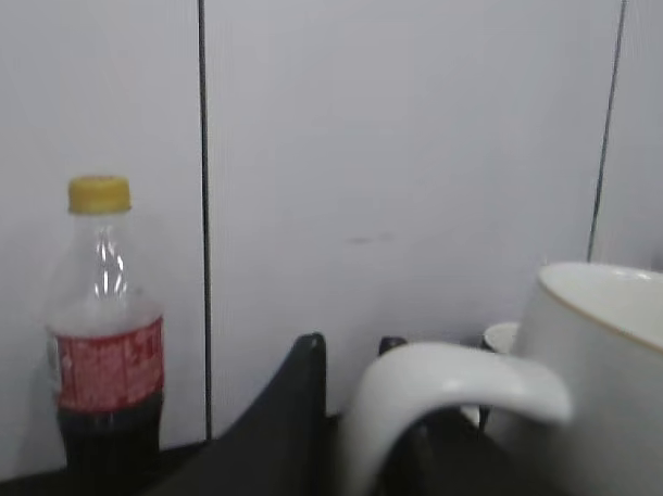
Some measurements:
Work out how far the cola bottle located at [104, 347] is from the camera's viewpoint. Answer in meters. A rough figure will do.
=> Looks like 0.33 m.
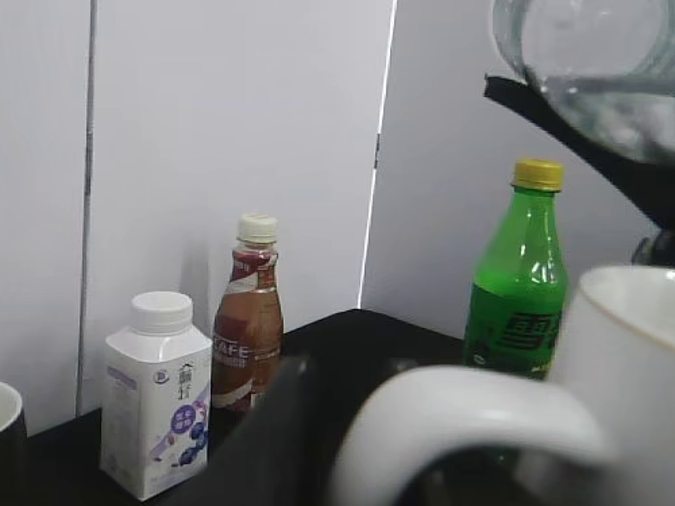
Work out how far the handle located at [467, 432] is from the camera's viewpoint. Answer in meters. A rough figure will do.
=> Looks like 0.08 m.
